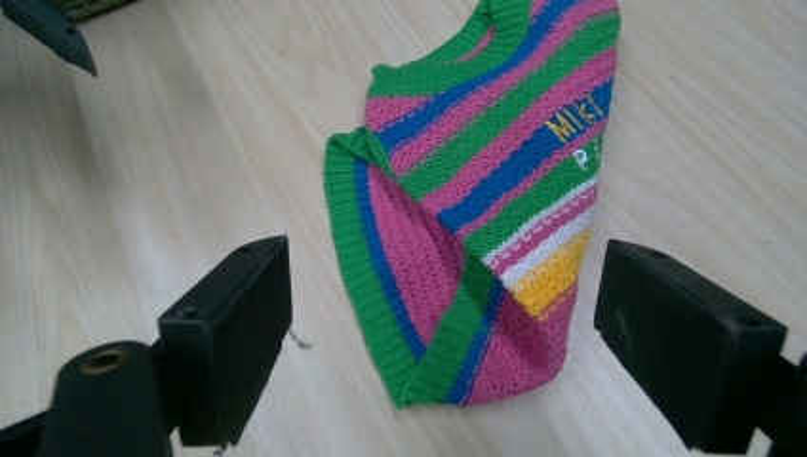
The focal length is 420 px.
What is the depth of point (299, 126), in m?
0.247
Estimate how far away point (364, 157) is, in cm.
22.6
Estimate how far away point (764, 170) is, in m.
0.210
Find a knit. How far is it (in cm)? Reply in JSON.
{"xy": [461, 178], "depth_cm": 20.7}
